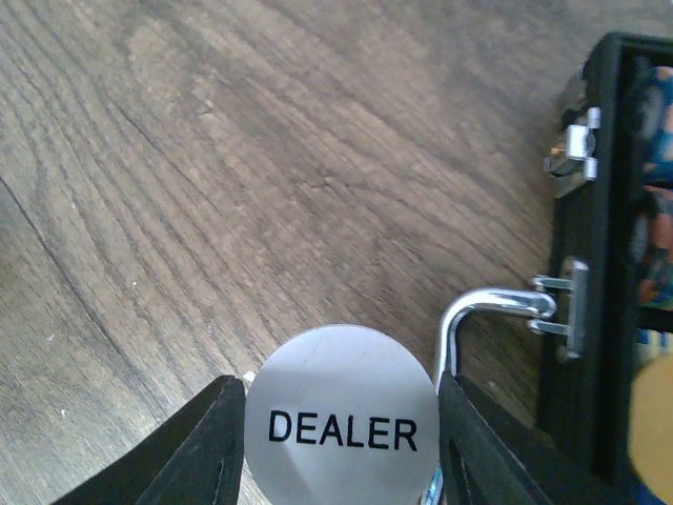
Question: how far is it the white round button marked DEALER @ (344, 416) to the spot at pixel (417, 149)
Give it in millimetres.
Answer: Around 121 mm.

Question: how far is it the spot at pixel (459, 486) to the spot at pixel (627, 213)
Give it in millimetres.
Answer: Around 102 mm.

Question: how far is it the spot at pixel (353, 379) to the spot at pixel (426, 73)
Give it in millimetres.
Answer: Around 145 mm.

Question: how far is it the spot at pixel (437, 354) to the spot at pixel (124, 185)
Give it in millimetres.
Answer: Around 146 mm.

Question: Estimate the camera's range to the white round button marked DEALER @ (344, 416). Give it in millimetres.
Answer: 89 mm or so.

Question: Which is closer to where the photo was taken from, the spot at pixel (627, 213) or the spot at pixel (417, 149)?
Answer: The spot at pixel (627, 213) is nearer.

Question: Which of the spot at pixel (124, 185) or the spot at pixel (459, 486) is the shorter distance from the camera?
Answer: Looks like the spot at pixel (459, 486).

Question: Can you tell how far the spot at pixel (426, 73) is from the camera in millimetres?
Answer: It's 181 mm away.

